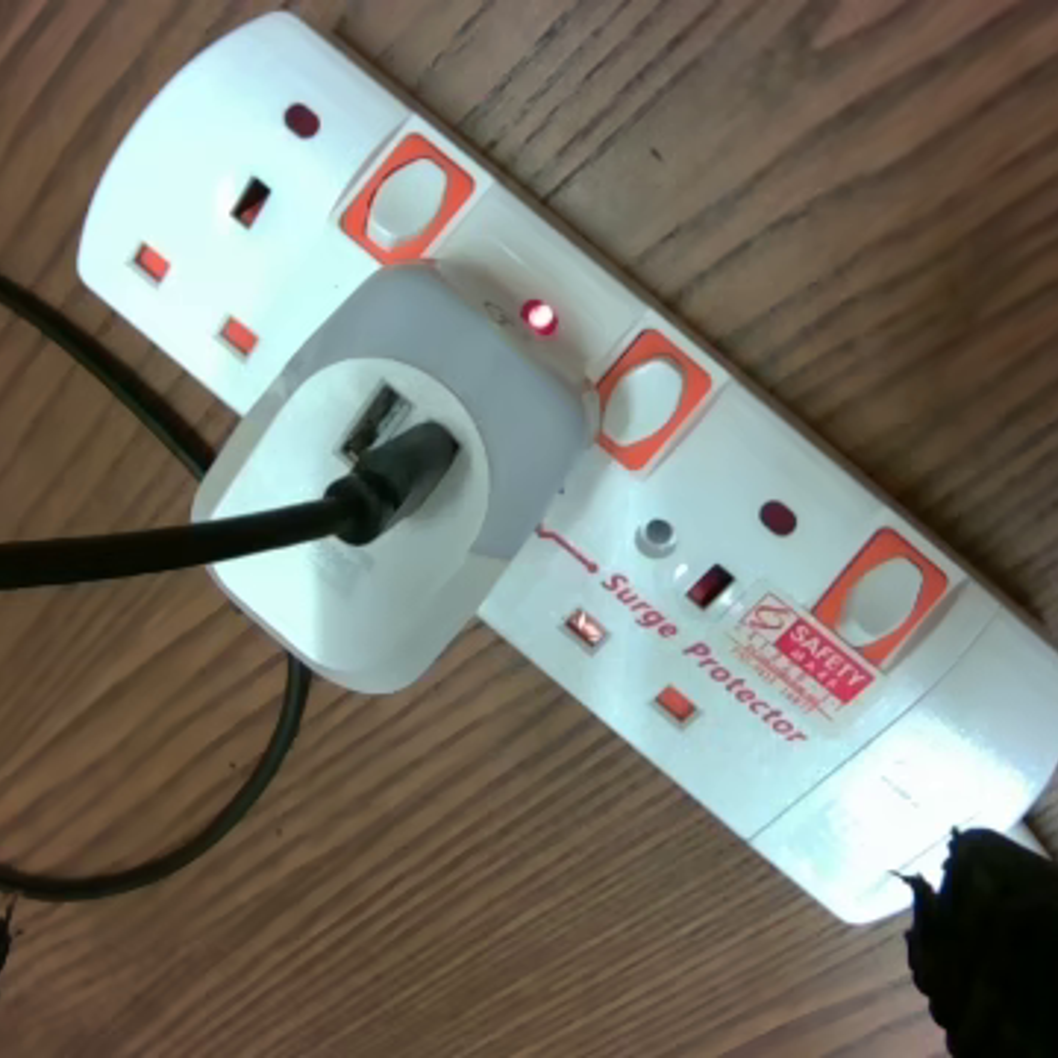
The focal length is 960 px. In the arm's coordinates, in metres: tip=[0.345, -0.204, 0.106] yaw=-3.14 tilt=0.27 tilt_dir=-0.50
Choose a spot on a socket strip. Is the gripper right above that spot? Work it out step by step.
Socket strip: at (727, 592)
Going straight down, the gripper lands at: (593, 577)
Error right in the picture ≈ 0.024 m
Error up in the picture ≈ -0.001 m
Picture right, in the arm's axes = (cos(yaw), sin(yaw)) = (cos(-3.14), sin(-3.14)) = (-1.000, -0.002)
Picture up, in the arm's axes = (-sin(yaw), cos(yaw)) = (0.002, -1.000)
Move = error right × picture right + error up × picture up = 0.024 × (-1.000, -0.002) + (-0.001) × (0.002, -1.000) = (-0.024, 0.001) m
Goal = tip + move = (0.345, -0.204) + (-0.024, 0.001) = (0.321, -0.203) m
Length of the move = √((-0.024)² + 0.001²) = 0.024 m
Lined up (within 0.02 m)? 0.024 ≥ 0.02, so no
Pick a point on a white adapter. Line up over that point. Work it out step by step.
White adapter: at (407, 362)
Going straight down, the gripper lands at: (593, 577)
Error right in the picture ≈ -0.025 m
Error up in the picture ≈ 0.042 m
Picture right, in the arm's axes = (cos(yaw), sin(yaw)) = (cos(-3.14), sin(-3.14)) = (-1.000, -0.002)
Picture up, in the arm's axes = (-sin(yaw), cos(yaw)) = (0.002, -1.000)
Move = error right × picture right + error up × picture up = -0.025 × (-1.000, -0.002) + 0.042 × (0.002, -1.000) = (0.025, -0.042) m
Goal = tip + move = (0.345, -0.204) + (0.025, -0.042) = (0.370, -0.246) m
Length of the move = √(0.025² + (-0.042)²) = 0.049 m
Lined up before moving (within 0.02 m)? 0.049 ≥ 0.02, so no
